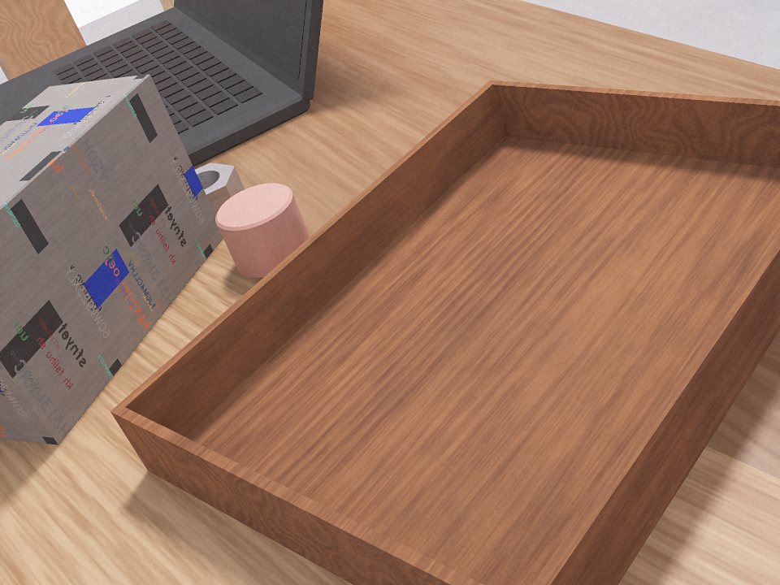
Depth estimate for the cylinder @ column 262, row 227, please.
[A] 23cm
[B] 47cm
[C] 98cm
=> [B]
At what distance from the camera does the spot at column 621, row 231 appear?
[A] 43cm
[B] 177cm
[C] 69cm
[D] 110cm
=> [A]
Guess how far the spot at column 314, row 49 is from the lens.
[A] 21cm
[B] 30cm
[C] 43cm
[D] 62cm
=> [D]
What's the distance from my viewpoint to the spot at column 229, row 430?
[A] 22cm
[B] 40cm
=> [B]
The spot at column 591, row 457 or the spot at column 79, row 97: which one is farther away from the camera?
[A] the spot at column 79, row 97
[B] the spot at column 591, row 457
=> [A]
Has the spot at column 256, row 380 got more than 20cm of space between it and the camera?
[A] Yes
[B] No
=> [A]
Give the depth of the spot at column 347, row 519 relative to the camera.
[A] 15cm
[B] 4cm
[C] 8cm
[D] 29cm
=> [D]
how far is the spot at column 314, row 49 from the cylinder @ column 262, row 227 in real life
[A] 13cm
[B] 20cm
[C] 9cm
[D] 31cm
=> [B]
